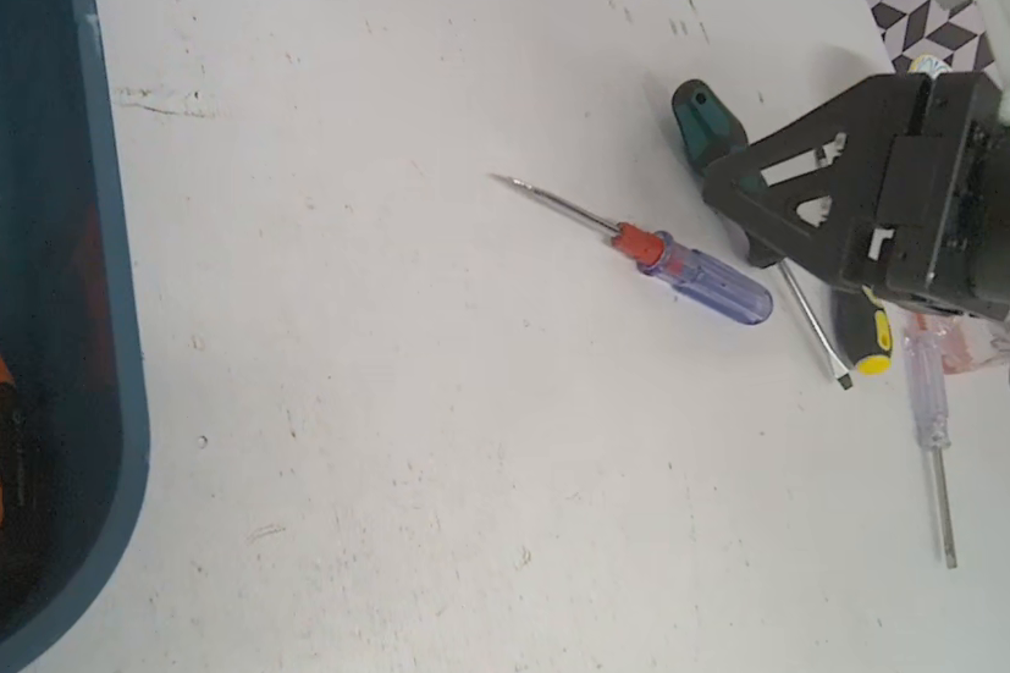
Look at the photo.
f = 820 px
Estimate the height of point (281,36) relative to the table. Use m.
0.000 m

